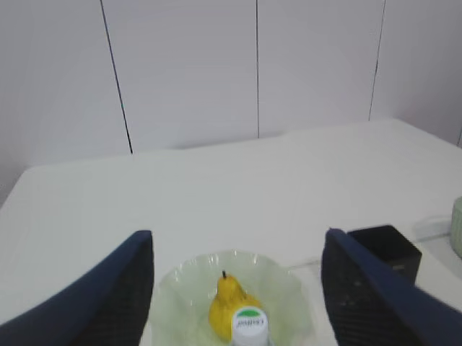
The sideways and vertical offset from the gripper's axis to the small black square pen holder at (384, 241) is 0.212 m right and 0.216 m down.
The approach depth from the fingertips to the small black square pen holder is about 0.332 m.
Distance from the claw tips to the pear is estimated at 0.372 m.
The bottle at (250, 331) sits 0.212 m from the gripper's fingertips.
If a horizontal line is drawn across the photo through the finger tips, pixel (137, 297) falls below it.
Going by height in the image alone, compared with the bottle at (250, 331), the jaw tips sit higher.
